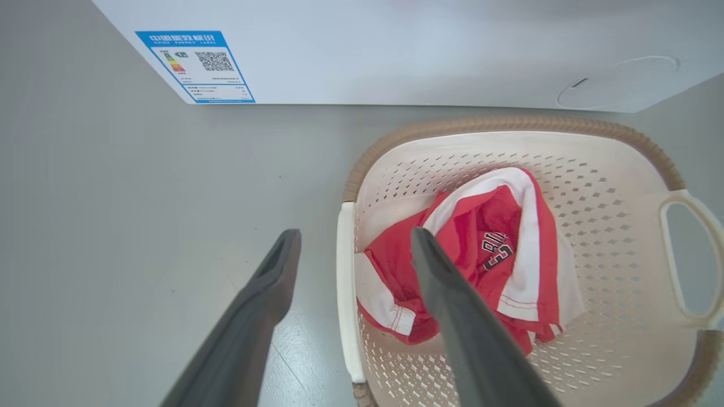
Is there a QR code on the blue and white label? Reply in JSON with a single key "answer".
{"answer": "yes"}
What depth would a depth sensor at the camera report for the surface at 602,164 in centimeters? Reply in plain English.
I'd estimate 26 cm.
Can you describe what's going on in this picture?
A camera looks down past two dark gripper fingers at a light-coloured basket with small holes and a tan rim, with red and white fabric inside. The basket sits on a plain grey surface. Along the top is a large white object with a blue and white label that has a QR code.
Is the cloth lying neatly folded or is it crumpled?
It is crumpled in a loose heap.
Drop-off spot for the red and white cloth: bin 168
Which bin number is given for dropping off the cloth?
Bin 168
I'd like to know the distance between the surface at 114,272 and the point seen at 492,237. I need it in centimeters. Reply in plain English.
Around 42 cm, point to point.
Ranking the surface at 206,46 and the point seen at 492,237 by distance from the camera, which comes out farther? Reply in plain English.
The more distant is the point seen at 492,237.
